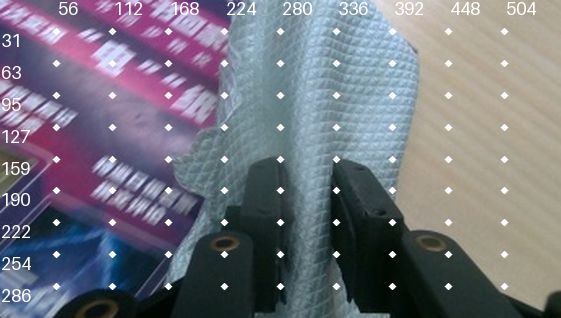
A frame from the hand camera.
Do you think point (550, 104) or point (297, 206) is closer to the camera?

Point (297, 206).

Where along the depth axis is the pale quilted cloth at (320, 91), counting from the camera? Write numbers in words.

Four inches.

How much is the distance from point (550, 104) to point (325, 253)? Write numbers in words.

Six inches.

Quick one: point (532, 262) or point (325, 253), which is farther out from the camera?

Point (532, 262).

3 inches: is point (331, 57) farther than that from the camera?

Yes.

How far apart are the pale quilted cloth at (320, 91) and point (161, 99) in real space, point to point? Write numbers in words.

Two inches.

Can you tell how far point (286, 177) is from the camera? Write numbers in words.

Three inches.

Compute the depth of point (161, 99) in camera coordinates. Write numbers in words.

Five inches.

